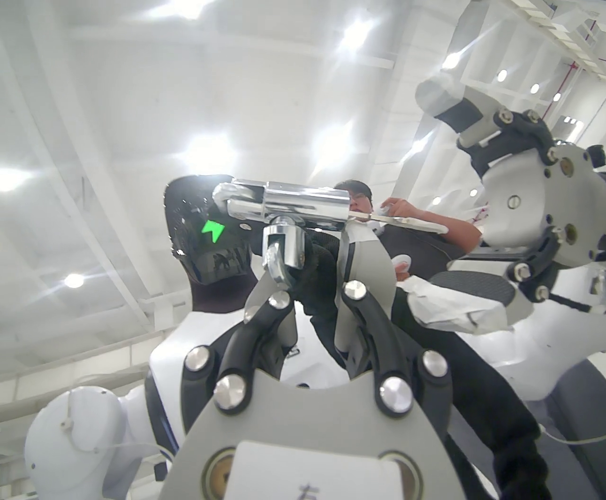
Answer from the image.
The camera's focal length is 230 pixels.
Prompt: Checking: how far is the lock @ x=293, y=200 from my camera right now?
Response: 8.9 cm

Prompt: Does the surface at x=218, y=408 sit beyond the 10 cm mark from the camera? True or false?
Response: False

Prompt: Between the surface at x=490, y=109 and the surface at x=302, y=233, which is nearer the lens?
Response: The surface at x=302, y=233

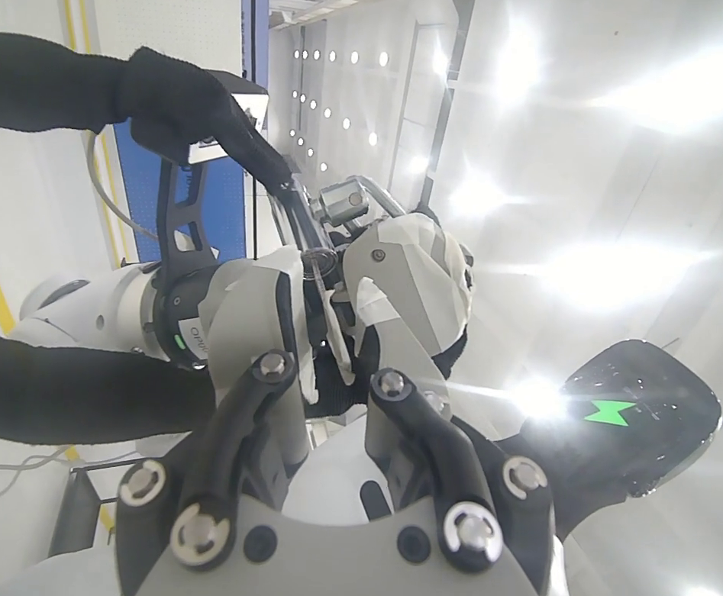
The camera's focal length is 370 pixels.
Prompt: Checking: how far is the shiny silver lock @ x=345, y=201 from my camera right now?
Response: 14.9 cm

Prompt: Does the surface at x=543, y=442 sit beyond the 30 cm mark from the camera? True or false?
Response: True

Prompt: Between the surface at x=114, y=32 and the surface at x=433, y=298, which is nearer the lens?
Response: The surface at x=433, y=298

